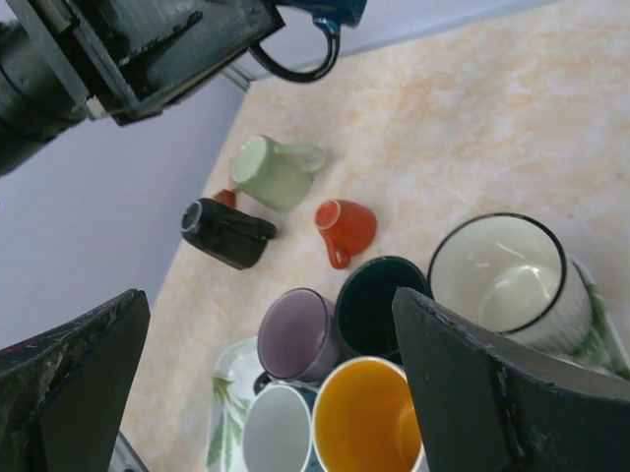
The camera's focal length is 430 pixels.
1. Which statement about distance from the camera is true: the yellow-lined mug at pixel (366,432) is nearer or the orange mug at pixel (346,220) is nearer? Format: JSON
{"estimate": "the yellow-lined mug is nearer"}
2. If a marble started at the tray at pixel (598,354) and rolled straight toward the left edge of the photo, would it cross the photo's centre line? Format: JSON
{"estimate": "yes"}
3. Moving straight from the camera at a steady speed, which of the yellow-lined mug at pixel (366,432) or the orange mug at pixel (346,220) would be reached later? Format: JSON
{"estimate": "the orange mug"}
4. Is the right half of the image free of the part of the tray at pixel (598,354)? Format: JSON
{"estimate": "no"}
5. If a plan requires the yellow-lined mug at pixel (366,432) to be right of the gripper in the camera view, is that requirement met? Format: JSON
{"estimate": "yes"}
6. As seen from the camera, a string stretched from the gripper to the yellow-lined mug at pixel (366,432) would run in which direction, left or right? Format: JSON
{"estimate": "right"}
